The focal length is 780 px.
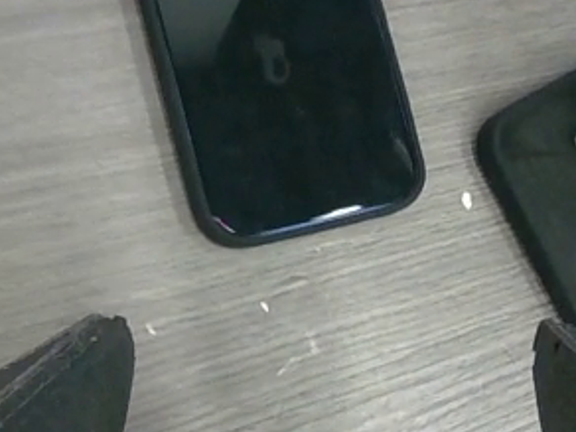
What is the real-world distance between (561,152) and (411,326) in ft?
0.28

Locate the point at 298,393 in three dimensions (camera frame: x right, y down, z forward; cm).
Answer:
(0.3, 5.4, 23.4)

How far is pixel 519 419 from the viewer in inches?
10.01

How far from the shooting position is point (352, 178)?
0.24m

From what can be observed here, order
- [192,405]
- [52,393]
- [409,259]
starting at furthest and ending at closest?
[409,259] → [192,405] → [52,393]

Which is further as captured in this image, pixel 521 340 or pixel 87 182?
pixel 521 340

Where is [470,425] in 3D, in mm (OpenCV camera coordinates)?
(60, 69, 249)

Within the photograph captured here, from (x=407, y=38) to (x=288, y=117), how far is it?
59mm

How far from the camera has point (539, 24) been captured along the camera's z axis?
0.28 m

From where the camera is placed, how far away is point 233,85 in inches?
9.26

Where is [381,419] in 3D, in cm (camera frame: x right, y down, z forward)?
(3.0, 6.4, 24.1)

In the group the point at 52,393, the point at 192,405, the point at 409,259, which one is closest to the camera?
the point at 52,393

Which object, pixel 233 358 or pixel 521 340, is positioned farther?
pixel 521 340

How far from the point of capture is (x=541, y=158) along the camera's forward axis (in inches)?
10.65

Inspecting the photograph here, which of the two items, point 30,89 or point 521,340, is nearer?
point 30,89

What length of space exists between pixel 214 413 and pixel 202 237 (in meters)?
0.05

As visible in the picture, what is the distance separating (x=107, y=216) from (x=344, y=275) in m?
0.07

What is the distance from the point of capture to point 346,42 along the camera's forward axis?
9.76 inches

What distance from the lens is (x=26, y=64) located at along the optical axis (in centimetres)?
22.9

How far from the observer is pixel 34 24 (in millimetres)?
231

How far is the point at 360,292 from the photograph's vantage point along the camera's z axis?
9.67 inches

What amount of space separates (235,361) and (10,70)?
4.15 inches

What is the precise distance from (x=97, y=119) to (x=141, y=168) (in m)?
0.02
